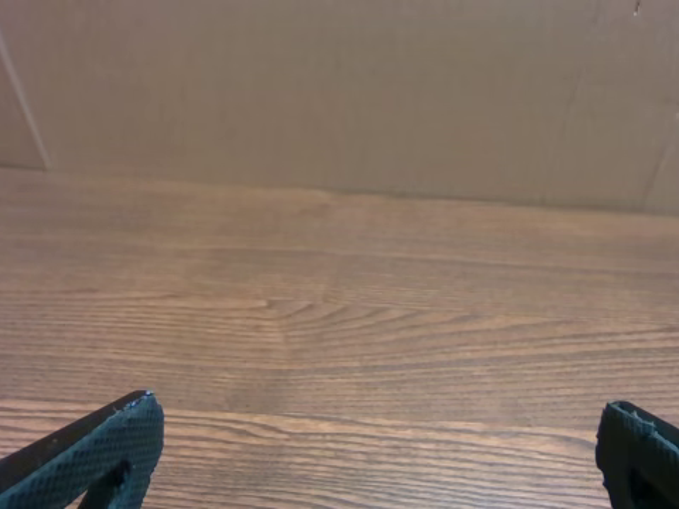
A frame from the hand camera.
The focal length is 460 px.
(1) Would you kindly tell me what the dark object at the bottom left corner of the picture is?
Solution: It appears to be one of the gripper's own fingers, dark with a textured bluish-grey face.
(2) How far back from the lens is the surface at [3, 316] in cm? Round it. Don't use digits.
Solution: Thirty-nine centimetres
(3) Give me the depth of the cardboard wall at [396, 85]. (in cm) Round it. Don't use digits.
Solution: Fifty-five centimetres
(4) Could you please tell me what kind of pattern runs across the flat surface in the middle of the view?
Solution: It has a wood-grain pattern of mostly horizontal streaks in lighter and darker brown.
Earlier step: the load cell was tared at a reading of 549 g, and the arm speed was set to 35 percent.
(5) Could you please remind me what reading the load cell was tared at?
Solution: The load cell was tared at a reading of 549 g.
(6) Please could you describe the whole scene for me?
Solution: The camera looks across an empty brown surface with a wood-grain look, with a plain brownish-grey upright panel behind it. Two dark gripper fingers show at the lower left and lower right corners, and nothing is held between them.
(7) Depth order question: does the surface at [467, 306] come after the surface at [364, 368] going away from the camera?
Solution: Yes
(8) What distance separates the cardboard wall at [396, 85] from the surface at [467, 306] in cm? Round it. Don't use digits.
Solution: Twenty-nine centimetres
